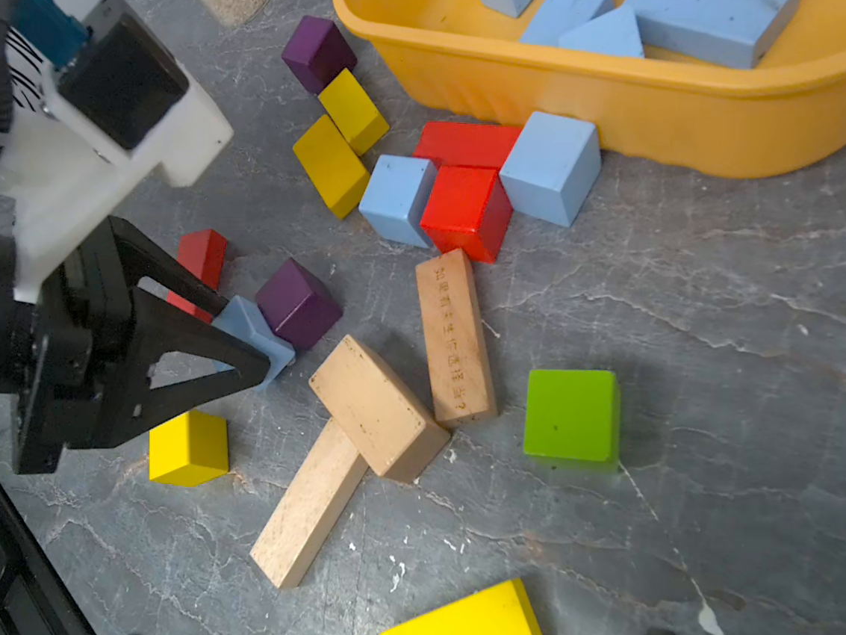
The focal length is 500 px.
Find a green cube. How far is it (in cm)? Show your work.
Pixel: (573, 400)
Edges: (526, 418), (619, 420)
Size in the image = sqrt((619 - 526)^2 + (420 - 418)^2) = 93 px
True size: about 3.1 cm
Depth = focal length * true size / size in the image = 500 * 3.1 / 93 = 16.7 cm
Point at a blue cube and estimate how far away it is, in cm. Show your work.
Pixel: (554, 163)
Edges: (514, 146), (592, 185)
Size in the image = sqrt((592 - 514)^2 + (185 - 146)^2) = 87 px
True size: about 3.7 cm
Depth = focal length * true size / size in the image = 500 * 3.7 / 87 = 21.3 cm
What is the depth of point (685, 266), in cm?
20.1
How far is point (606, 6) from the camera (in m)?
0.232
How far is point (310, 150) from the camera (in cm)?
30.2
